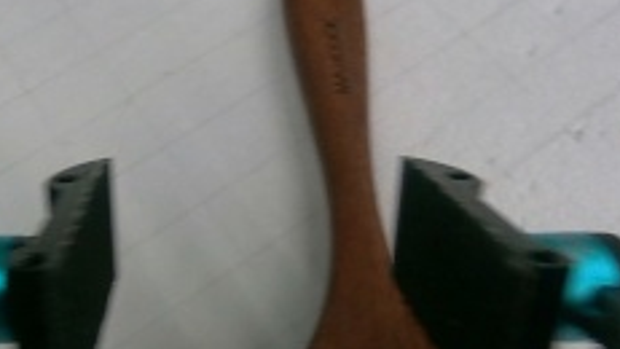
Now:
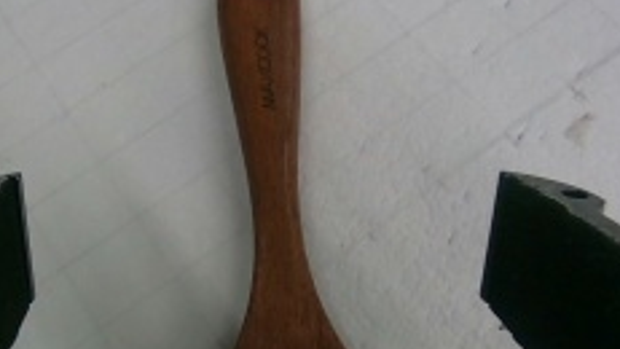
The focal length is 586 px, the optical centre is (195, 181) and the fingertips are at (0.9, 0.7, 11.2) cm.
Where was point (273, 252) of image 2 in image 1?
[357, 230]
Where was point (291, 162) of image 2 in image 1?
[366, 146]
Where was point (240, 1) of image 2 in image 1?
out of view
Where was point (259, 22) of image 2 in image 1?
[327, 14]
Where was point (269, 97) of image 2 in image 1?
[342, 84]
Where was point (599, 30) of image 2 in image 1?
out of view
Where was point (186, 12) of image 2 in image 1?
[246, 8]
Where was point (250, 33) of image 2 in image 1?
[320, 24]
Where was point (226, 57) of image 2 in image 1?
[294, 47]
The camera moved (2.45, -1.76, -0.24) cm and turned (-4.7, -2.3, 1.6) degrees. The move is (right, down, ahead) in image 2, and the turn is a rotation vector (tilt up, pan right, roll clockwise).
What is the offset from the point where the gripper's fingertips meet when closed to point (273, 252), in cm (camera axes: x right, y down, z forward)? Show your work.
In image 1: (357, 230)
Lens distortion: small
Corrected for the turn = (357, 230) rotated by (4.7, 2.3, -1.6) degrees = (383, 177)
Parallax in x = 383 - 273 = 110 px
Pixels from centre = 383 - 195 = 188 px
Depth = (focal length * move right - pixels from centre * move ahead) / parallax = (586 * 2.45 - 188 * (-0.24)) / 110 = (1435.7 - (-45.12)) / 110 = 1480.82 / 110 = 13.5 cm
Right of the camera = (x - centre x) * depth / focal length = (273 - 195) * 13.5 / 586 = 1.8 cm
Down from the camera = (y - centre y) * depth / focal length = (252 - 181) * 13.5 / 586 = 1.6 cm
Offset = (right, down, depth) - fingertips = (1.8, 1.6, 13.5) - (0.9, 0.7, 11.2) = (0.9, 0.9, 2.3) cm
Would the fingertips close on that exact spot? no
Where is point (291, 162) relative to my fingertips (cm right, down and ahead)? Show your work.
In image 1: (366, 146)
Lens distortion: small
Corrected for the turn = (366, 146) rotated by (4.7, 2.3, -1.6) degrees = (392, 91)
Parallax in x = 392 - 291 = 101 px
Pixels from centre = 392 - 195 = 197 px
Depth = (focal length * move right - pixels from centre * move ahead) / parallax = (586 * 2.45 - 197 * (-0.24)) / 101 = (1435.7 - (-47.28)) / 101 = 1482.98 / 101 = 14.7 cm
Right of the camera = (x - centre x) * depth / focal length = (291 - 195) * 14.7 / 586 = 2.4 cm
Down from the camera = (y - centre y) * depth / focal length = (162 - 181) * 14.7 / 586 = -0.5 cm
Offset = (right, down, depth) - fingertips = (2.4, -0.5, 14.7) - (0.9, 0.7, 11.2) = (1.5, -1.2, 3.5) cm
Would the fingertips close on that exact spot? no
